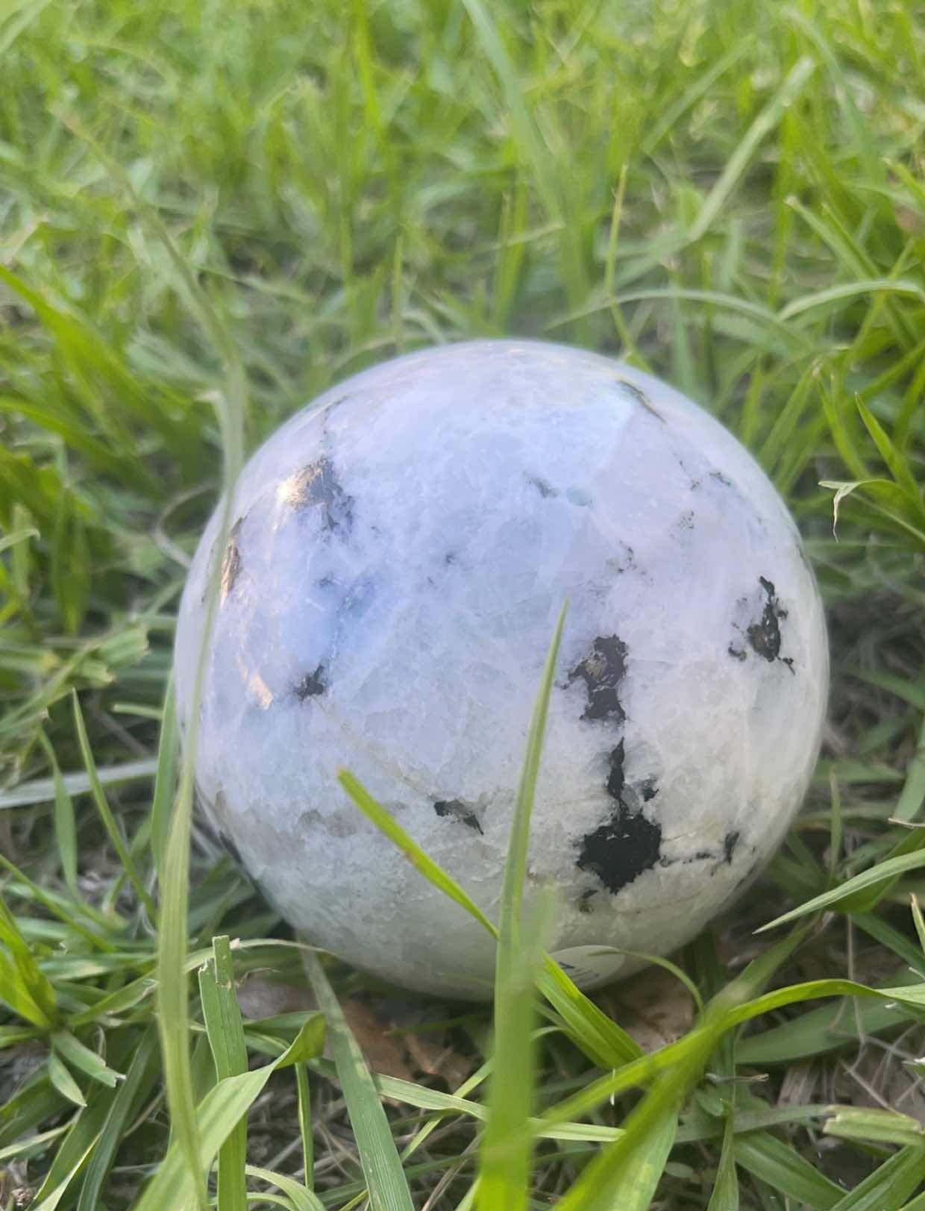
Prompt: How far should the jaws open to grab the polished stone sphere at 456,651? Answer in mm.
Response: 72 mm

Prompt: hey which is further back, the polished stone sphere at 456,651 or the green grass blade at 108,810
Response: The green grass blade

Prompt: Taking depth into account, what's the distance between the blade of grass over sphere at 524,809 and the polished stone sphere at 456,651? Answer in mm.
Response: 23 mm

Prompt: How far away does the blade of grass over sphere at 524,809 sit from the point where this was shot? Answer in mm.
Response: 162 mm

